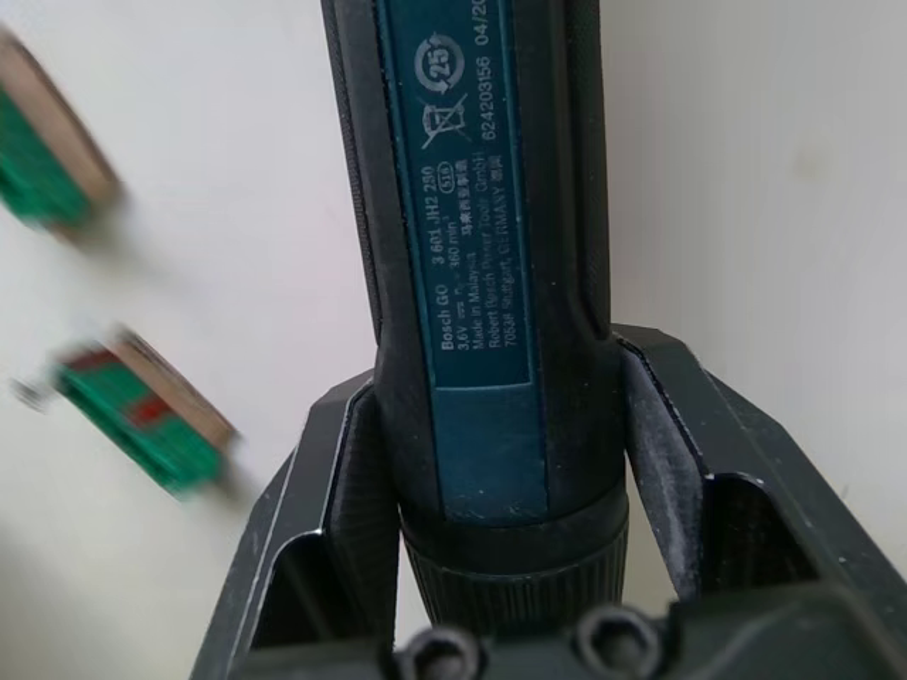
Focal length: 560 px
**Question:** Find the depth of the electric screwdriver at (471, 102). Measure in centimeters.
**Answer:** About 6.2 centimeters

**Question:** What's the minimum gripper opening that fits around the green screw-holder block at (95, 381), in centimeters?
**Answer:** About 1.8 centimeters

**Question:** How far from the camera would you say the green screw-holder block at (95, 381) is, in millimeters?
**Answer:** About 154 millimeters

